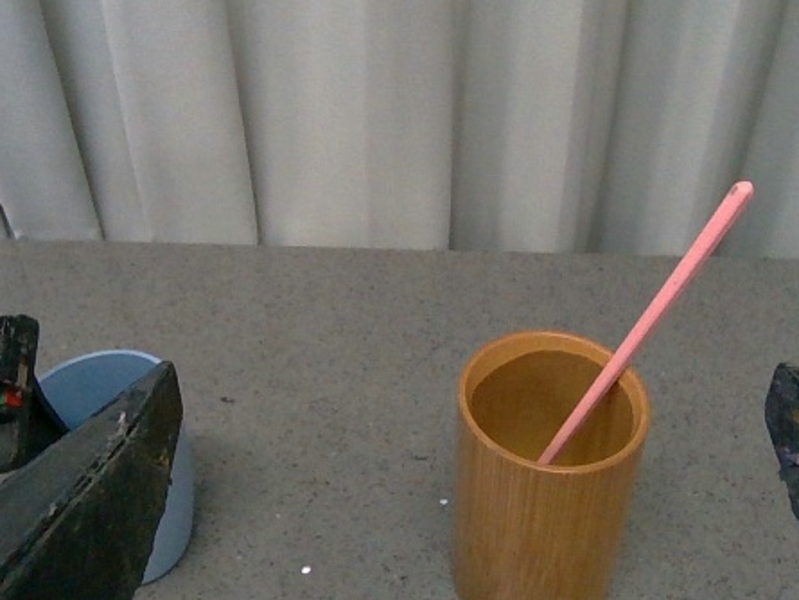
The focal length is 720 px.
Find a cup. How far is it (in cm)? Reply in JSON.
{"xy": [537, 527], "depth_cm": 29.4}
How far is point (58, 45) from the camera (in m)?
0.579
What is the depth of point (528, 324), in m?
0.549
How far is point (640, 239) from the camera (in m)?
0.658
